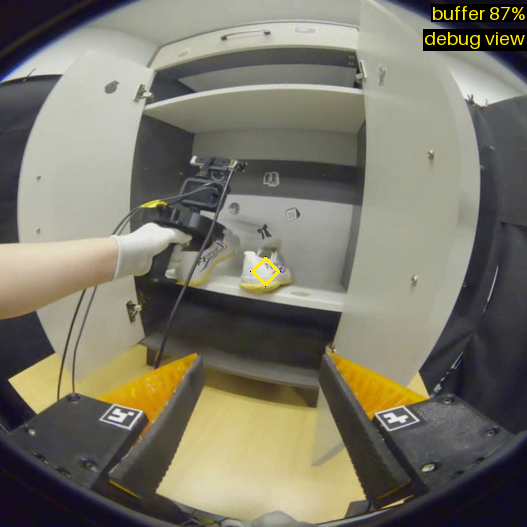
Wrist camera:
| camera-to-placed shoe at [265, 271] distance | 416 millimeters |
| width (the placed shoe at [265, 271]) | 92 millimeters |
